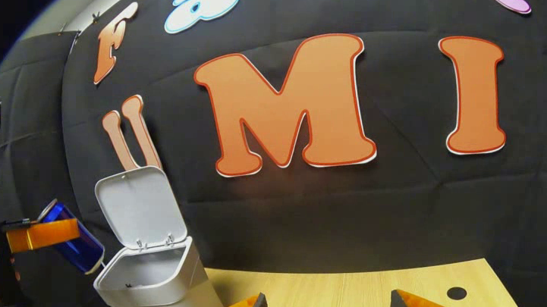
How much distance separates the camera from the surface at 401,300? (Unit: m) approx. 0.101 meters
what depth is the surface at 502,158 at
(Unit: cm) approx. 36.7 centimeters
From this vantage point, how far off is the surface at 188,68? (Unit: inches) approx. 21.5 inches
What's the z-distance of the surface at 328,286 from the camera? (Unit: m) approx. 0.538 meters
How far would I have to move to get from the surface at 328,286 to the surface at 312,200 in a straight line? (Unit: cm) approx. 27.5 centimeters
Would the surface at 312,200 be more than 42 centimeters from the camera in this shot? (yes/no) yes
